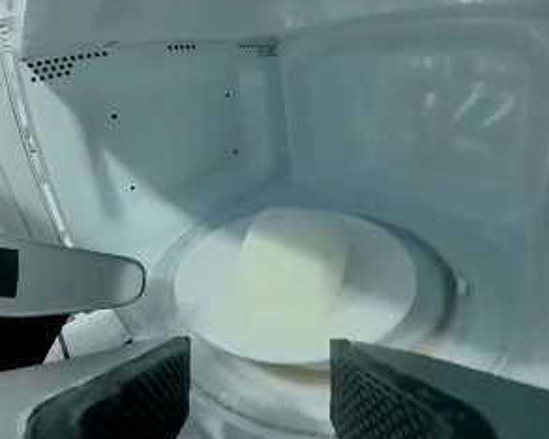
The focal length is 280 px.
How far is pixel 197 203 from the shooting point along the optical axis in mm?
279

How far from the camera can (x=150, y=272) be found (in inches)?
8.33

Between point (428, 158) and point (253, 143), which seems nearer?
point (428, 158)

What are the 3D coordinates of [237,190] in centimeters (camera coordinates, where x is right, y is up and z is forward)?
(-4.2, 3.2, 31.2)

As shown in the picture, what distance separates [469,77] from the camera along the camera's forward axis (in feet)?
0.596

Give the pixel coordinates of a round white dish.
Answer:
[375,291]

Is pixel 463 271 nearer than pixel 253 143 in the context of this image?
Yes

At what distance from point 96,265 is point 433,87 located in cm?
26.2

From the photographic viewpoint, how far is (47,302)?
91 millimetres

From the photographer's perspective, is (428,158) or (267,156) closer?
(428,158)

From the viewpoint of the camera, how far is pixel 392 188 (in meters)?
0.264

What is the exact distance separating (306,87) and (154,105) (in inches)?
6.23

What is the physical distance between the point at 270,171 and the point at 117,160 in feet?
0.595

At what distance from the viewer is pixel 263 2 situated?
17.8 cm

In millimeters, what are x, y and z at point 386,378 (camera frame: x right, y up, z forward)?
(30, -42, 67)

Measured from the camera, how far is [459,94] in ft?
0.631

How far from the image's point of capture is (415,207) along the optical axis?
0.255 meters

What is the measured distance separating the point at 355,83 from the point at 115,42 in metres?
0.209
